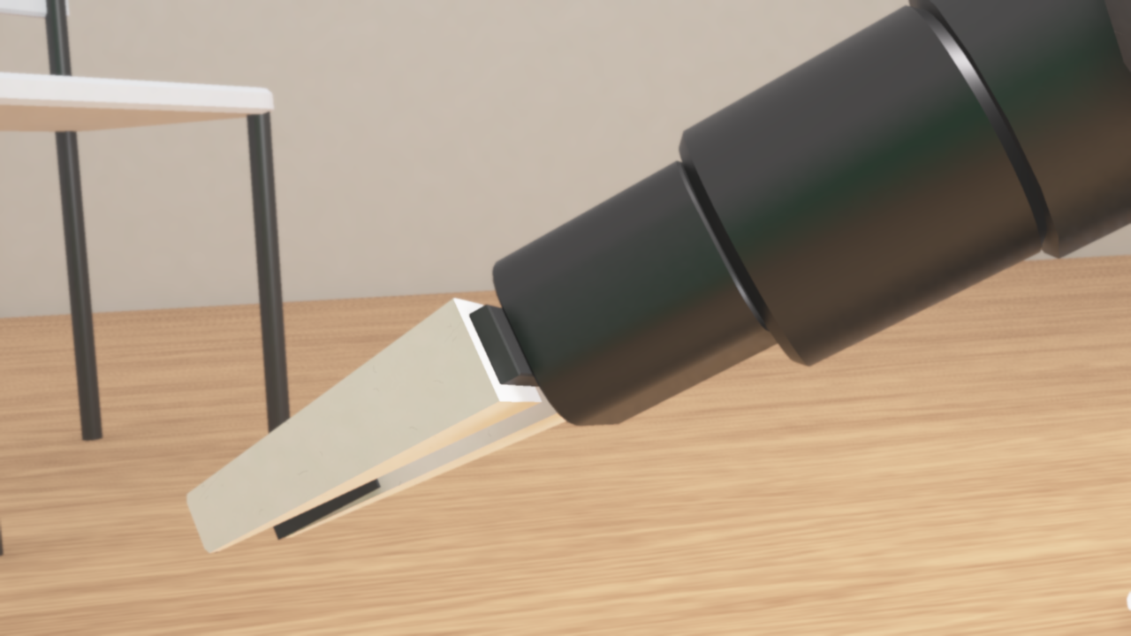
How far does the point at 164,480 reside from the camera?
1.388 meters

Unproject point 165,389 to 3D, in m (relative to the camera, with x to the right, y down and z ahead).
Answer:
(-0.701, 0.125, 2.033)

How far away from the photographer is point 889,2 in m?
3.822

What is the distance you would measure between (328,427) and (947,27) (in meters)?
0.179

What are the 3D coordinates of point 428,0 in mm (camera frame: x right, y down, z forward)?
(-414, -963, 3513)

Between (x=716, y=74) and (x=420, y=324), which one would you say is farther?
(x=716, y=74)

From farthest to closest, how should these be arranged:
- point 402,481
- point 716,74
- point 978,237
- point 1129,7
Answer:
1. point 716,74
2. point 402,481
3. point 978,237
4. point 1129,7

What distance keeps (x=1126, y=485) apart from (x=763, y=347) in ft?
3.485

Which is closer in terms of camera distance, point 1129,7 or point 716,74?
point 1129,7

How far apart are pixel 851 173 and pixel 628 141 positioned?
11.383ft

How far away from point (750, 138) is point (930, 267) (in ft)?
0.170

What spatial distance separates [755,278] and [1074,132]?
0.247ft

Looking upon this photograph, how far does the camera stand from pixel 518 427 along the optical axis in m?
0.338

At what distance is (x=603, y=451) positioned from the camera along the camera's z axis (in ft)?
4.756

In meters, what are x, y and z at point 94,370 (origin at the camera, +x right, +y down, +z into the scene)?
(-0.659, 0.074, 1.624)

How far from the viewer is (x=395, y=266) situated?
357.9 centimetres

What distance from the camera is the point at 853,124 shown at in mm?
265

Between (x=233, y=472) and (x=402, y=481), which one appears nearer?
(x=233, y=472)

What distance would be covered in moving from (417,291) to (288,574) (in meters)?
2.598

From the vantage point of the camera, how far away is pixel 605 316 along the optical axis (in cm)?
27.8

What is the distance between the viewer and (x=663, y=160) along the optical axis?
3.720m

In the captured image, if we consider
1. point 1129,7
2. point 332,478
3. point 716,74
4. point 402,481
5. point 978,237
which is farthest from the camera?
point 716,74

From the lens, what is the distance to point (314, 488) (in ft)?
0.990
